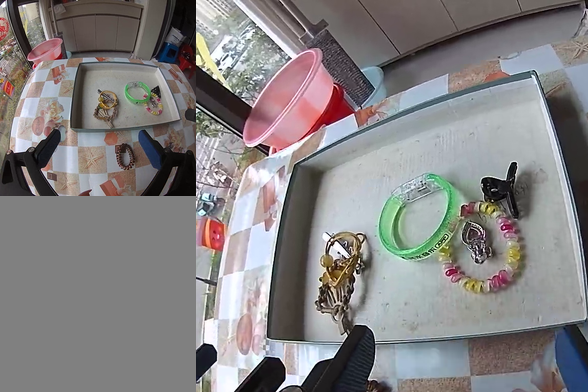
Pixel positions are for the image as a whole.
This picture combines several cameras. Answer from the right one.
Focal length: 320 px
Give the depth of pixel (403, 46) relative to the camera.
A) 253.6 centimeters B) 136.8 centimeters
B) 136.8 centimeters
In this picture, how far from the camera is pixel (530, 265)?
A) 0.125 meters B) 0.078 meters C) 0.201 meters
C) 0.201 meters
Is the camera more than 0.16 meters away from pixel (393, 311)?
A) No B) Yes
B) Yes
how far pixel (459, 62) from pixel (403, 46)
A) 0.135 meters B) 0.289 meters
B) 0.289 meters
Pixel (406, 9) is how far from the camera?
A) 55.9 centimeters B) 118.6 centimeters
B) 118.6 centimeters
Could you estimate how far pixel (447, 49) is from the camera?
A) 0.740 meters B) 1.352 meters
B) 1.352 meters
